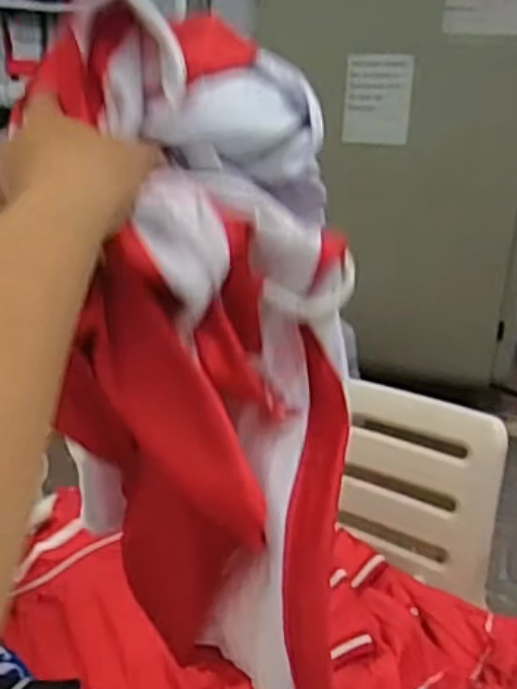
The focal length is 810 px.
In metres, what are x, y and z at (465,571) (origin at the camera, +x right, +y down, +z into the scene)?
(0.193, 0.214, 0.770)

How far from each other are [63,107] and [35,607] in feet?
1.746

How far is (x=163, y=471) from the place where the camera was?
0.443m

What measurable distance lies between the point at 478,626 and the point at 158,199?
0.501 metres

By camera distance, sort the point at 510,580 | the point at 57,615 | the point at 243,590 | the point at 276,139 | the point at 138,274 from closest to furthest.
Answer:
the point at 138,274, the point at 276,139, the point at 243,590, the point at 57,615, the point at 510,580

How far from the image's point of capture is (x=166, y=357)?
1.396ft

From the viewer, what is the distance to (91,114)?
16.56 inches

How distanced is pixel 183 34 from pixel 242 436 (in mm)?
243

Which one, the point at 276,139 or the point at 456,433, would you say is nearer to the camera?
the point at 276,139

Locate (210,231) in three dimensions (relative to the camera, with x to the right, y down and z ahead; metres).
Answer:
(-0.024, -0.056, 0.409)

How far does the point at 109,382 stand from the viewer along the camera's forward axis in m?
0.429

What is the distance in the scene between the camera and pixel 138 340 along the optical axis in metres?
0.425

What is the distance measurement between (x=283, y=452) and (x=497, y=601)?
60.04 inches

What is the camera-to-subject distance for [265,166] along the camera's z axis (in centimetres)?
46.3

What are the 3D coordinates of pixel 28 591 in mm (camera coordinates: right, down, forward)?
(-229, 246, 782)

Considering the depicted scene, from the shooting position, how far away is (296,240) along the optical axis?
1.446 ft

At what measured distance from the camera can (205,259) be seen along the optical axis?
40.9 cm

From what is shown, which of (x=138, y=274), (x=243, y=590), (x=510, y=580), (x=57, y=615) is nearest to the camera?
(x=138, y=274)

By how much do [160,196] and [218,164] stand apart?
58mm

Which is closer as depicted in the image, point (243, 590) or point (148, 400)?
point (148, 400)

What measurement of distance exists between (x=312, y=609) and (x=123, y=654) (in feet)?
1.076

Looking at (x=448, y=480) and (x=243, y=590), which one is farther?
(x=448, y=480)

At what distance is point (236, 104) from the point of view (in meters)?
0.461
